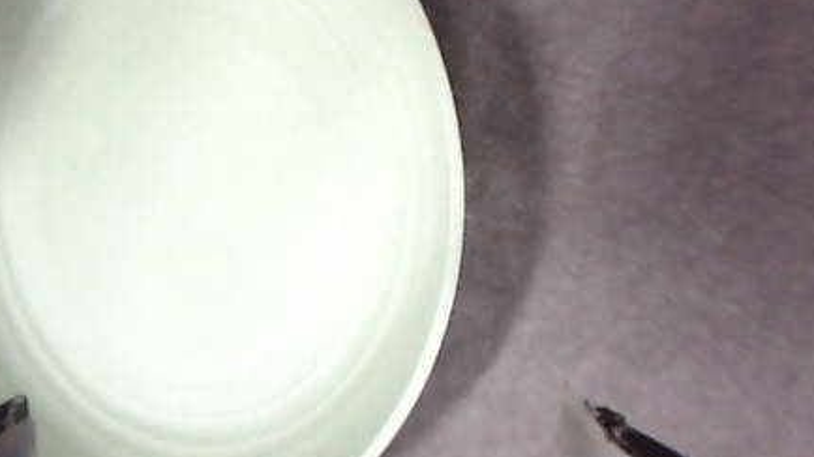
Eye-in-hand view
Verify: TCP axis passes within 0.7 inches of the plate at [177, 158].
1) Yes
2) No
2
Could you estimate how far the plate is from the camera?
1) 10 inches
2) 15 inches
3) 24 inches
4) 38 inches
1
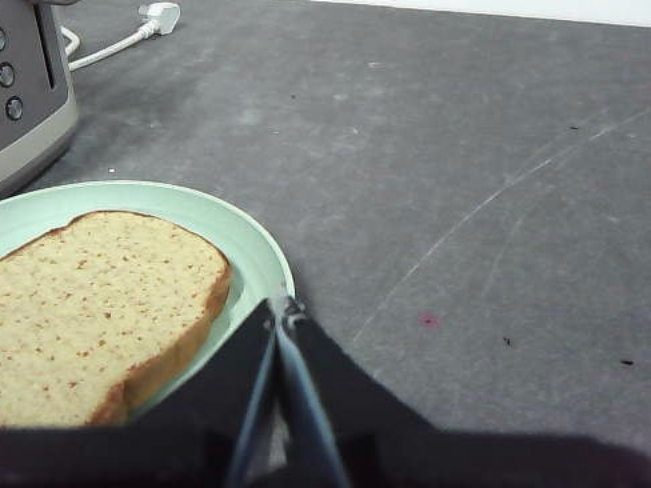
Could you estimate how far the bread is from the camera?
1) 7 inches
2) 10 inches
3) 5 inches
2
